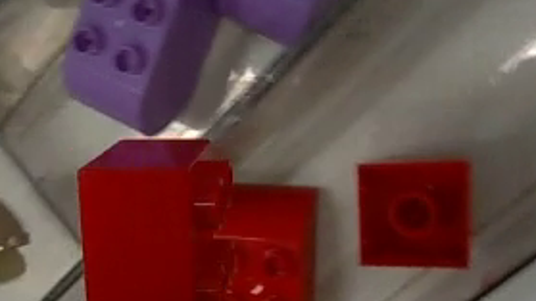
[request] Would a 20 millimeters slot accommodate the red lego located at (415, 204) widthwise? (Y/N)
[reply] N
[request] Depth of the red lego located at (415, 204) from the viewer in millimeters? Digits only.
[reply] 223
